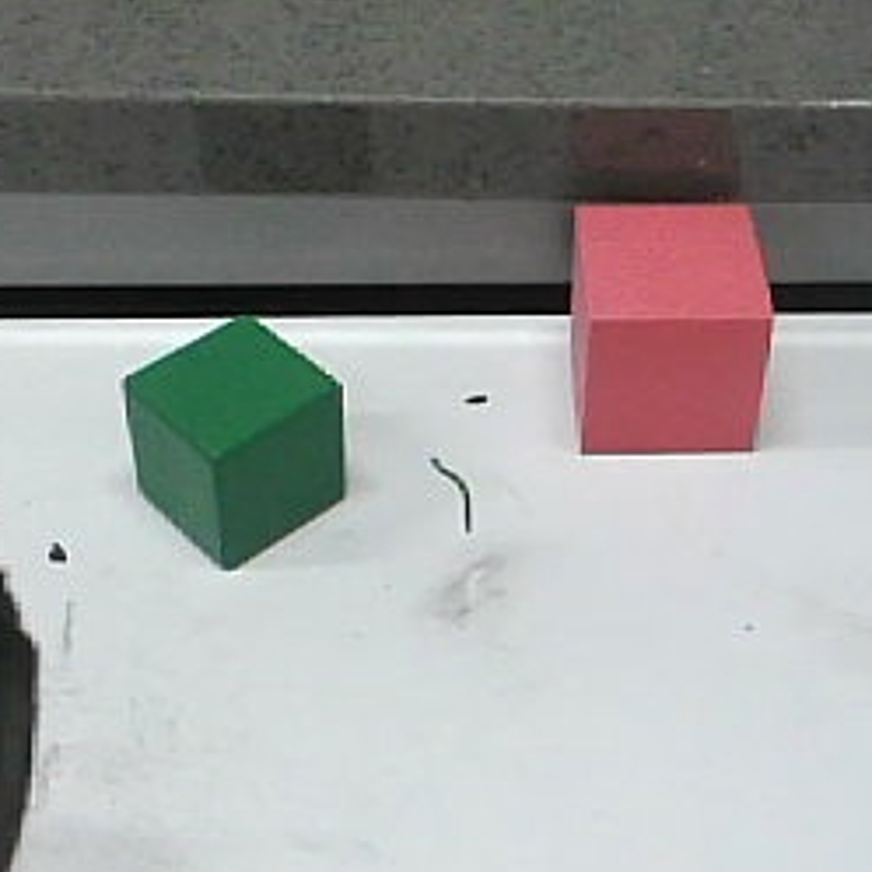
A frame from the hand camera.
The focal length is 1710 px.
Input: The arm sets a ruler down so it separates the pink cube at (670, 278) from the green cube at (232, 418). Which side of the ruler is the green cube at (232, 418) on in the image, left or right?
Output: Left
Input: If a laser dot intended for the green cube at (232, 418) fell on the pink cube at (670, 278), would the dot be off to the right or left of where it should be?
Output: Right
